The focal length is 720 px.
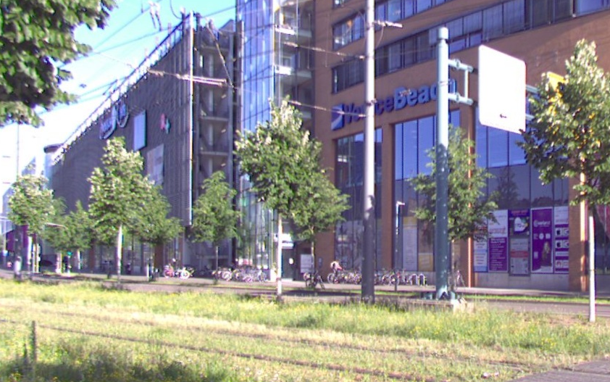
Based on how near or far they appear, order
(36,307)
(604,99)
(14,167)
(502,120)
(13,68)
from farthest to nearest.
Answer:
(14,167), (36,307), (502,120), (604,99), (13,68)

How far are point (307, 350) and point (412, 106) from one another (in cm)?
3395

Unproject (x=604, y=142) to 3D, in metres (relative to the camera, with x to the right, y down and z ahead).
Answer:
(6.86, -1.11, 15.93)

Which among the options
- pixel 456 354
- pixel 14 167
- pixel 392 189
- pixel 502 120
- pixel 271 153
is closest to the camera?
pixel 456 354

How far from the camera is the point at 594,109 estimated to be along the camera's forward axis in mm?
14589

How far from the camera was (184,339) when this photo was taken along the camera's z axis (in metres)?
15.8

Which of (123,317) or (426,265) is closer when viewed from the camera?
(123,317)

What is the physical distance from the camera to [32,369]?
9.53 metres

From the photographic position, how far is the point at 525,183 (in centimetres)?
3814

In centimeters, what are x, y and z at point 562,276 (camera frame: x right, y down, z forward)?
(1343, 430, 3611)

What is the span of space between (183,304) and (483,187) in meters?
15.5

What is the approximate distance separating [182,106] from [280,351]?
2427 inches

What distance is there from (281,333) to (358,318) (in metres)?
2.44

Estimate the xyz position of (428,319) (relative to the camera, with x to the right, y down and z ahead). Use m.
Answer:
(2.90, 2.91, 16.53)

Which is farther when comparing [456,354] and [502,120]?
[502,120]

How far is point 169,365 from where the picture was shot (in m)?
11.9

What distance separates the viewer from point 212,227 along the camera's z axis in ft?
157

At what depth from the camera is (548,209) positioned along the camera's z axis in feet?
121

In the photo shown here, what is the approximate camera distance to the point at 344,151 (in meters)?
56.0

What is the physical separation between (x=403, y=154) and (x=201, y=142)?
1967 centimetres

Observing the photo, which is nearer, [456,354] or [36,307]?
[456,354]

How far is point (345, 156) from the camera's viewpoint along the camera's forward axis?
184 feet

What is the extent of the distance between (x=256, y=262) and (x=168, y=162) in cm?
2014
